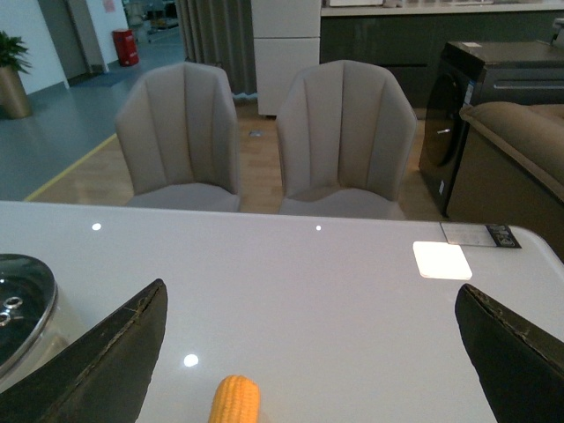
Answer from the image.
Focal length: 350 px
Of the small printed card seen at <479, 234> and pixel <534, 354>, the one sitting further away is the small printed card seen at <479, 234>.
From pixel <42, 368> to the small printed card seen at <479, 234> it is 76.7cm.
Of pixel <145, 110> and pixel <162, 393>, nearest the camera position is pixel <162, 393>.
